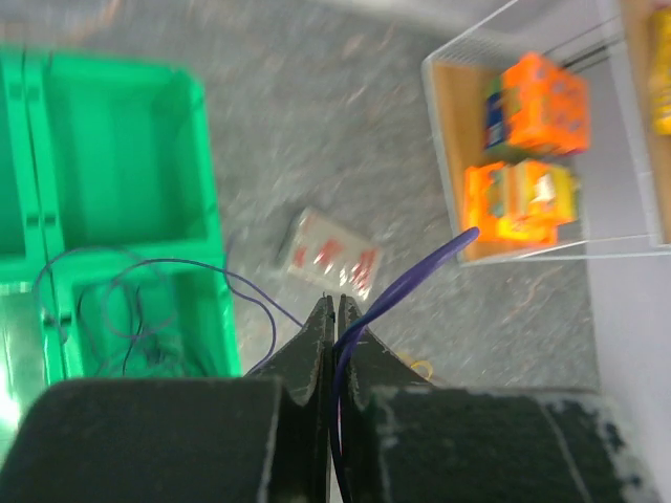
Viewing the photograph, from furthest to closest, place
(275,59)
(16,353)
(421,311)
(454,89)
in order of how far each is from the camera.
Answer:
(454,89) > (421,311) > (275,59) > (16,353)

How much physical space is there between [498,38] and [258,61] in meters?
0.352

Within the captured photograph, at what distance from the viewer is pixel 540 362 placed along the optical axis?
2.190ft

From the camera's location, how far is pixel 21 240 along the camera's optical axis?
0.333m

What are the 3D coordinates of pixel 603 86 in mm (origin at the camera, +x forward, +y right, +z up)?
(747, 480, 306)

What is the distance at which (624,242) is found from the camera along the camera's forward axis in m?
0.741

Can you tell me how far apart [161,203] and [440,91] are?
40.9 cm

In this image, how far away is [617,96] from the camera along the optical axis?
0.733 metres

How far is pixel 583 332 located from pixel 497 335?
238 mm

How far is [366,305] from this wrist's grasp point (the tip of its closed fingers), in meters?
0.352

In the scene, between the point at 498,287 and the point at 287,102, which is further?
the point at 498,287

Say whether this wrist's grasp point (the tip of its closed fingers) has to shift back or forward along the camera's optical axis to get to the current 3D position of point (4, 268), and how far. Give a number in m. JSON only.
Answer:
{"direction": "forward", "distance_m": 0.114}

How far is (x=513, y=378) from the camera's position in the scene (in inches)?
24.79

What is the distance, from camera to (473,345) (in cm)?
59.1

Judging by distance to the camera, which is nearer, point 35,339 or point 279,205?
point 35,339

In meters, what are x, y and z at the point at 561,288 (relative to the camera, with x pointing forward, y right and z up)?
(0.716, 0.385, -0.063)

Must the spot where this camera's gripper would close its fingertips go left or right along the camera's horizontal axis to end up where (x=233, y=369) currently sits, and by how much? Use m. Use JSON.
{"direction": "left", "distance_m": 0.086}

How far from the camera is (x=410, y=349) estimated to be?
1.741 ft

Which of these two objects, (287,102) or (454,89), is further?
(454,89)

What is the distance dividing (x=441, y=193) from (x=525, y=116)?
5.62 inches

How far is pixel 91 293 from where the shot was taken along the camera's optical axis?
348 millimetres

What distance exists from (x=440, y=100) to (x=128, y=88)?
402 millimetres

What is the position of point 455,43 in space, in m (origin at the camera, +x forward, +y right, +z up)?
(0.553, 0.154, 0.284)

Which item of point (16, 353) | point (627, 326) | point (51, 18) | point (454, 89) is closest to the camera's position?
point (16, 353)

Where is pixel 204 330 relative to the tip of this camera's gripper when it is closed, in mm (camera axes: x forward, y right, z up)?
(222, -122, -51)

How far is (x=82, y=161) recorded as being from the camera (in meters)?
0.360
